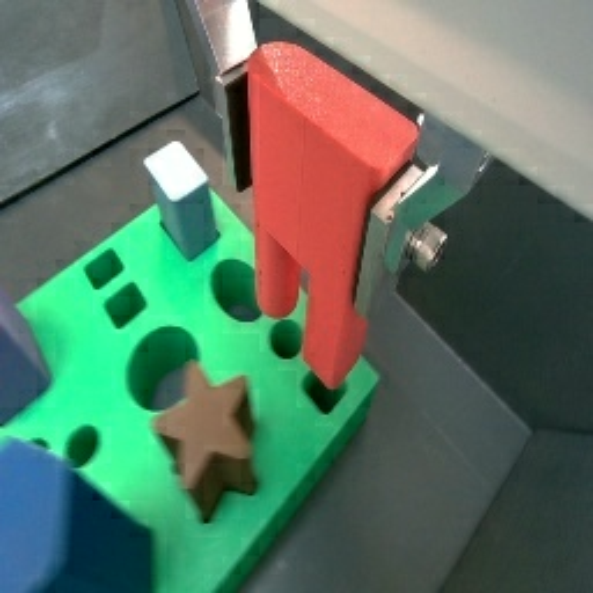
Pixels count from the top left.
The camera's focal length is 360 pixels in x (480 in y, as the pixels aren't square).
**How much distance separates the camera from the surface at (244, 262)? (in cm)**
Approximately 30.5 centimetres.

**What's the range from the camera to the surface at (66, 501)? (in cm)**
Its depth is about 12.7 centimetres.

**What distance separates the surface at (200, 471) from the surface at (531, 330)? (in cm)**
24.5 centimetres or so.

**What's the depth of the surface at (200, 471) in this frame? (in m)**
Roughly 0.179 metres from the viewpoint.

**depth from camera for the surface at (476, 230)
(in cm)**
Estimated at 27.7 centimetres.

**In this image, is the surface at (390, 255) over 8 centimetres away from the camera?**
yes

